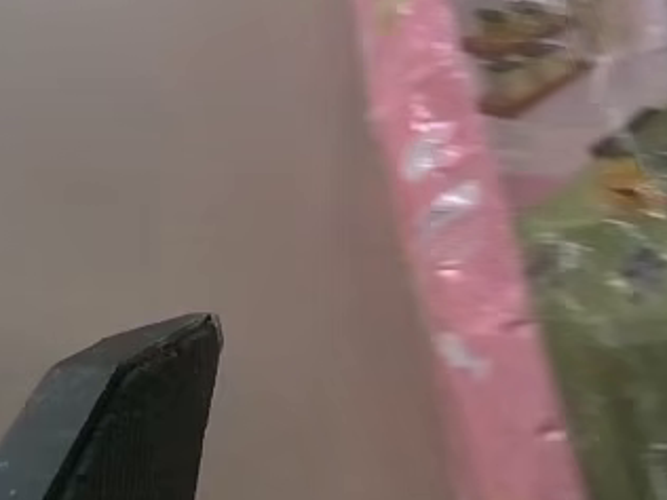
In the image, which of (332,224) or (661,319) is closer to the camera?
(661,319)

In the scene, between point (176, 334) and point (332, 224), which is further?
point (332, 224)

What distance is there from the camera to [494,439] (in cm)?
11.4

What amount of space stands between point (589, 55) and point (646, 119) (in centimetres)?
1.6

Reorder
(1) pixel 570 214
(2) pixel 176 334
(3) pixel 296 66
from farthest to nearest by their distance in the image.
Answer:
(3) pixel 296 66 → (1) pixel 570 214 → (2) pixel 176 334

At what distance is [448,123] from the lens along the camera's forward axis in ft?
0.468

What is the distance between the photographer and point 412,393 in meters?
0.148

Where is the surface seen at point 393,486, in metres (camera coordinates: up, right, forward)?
(-0.040, 0.010, 0.137)

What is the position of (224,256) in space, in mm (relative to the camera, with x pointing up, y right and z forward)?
(-1, -21, 165)

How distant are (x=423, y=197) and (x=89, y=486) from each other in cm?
8.8

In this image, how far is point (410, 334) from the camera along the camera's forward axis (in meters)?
0.155

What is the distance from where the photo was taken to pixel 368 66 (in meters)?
0.178

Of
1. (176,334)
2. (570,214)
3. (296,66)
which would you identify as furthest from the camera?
(296,66)

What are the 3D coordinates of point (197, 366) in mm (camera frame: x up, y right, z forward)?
(-13, -15, 96)

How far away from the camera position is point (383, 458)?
0.461 feet

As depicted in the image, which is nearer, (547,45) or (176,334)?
(176,334)

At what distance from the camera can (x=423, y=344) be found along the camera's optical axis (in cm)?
15.4

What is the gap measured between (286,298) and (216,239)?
19 millimetres

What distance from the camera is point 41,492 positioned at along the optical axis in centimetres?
6.4

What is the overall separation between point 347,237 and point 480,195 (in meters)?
0.043

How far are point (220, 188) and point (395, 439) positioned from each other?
0.212 feet

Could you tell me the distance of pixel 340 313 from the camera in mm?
158
